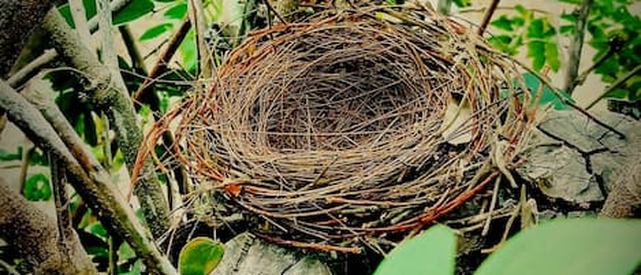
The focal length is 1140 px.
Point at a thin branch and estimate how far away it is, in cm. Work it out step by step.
Position in the image: (118, 114)
Opposite edges: (55, 10), (167, 229)
Apparent size = sqrt((167 - 55)^2 + (229 - 10)^2) = 246 px
True size ≈ 12.1 cm
Depth = focal length * true size / apparent size = 1140 * 12.1 / 246 = 56.1 cm
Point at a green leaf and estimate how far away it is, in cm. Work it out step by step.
Position in the image: (544, 93)
Opposite edges: (515, 82), (570, 107)
Apparent size = sqrt((570 - 515)^2 + (107 - 82)^2) = 60 px
True size ≈ 3.4 cm
Depth = focal length * true size / apparent size = 1140 * 3.4 / 60 = 64.6 cm
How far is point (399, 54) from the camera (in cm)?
67.3
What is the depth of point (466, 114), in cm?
60.6
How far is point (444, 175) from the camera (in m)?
0.56
